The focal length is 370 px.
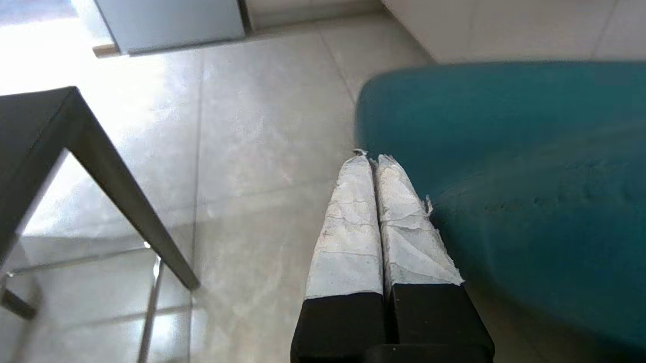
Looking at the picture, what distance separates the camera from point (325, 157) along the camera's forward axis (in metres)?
1.290

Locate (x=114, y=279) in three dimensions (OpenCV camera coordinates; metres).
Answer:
(-0.543, 0.257, 0.992)

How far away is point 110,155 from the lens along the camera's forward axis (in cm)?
63.1

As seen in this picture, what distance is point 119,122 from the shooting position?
1.524 metres

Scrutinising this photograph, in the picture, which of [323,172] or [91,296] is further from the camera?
[323,172]

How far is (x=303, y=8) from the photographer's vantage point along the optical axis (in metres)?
2.052

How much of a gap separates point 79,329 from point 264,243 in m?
0.476

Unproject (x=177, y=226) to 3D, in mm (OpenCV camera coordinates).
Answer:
(-426, 132, 1118)

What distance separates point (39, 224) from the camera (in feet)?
3.758

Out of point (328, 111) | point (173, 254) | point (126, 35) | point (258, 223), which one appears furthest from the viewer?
point (126, 35)

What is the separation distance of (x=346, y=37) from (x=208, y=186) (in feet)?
3.795

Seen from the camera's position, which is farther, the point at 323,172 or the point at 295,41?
the point at 295,41

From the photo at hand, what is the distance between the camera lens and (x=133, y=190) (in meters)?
0.693

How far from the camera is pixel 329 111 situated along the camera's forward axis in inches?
58.52

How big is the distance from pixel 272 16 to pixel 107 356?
5.799ft

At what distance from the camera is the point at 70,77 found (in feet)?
5.915

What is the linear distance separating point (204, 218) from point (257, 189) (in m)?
0.182
